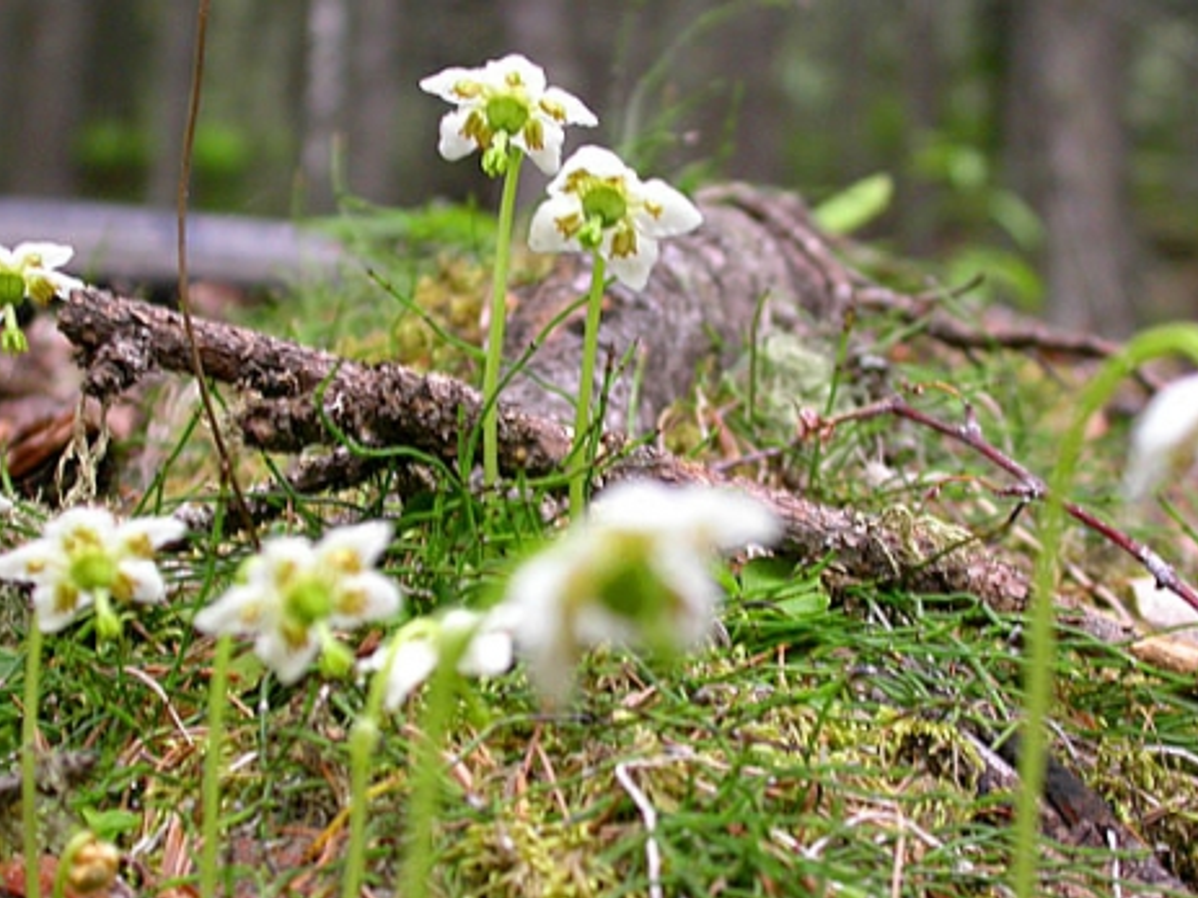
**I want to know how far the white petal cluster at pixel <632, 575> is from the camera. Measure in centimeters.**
15.7 cm

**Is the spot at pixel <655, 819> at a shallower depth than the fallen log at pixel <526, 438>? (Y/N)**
Y

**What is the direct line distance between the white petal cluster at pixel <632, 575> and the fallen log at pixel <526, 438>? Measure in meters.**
0.090 m

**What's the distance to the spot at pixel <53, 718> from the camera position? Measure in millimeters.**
232 mm

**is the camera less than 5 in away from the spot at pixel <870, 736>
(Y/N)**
N

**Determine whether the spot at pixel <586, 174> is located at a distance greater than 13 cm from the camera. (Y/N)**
Y

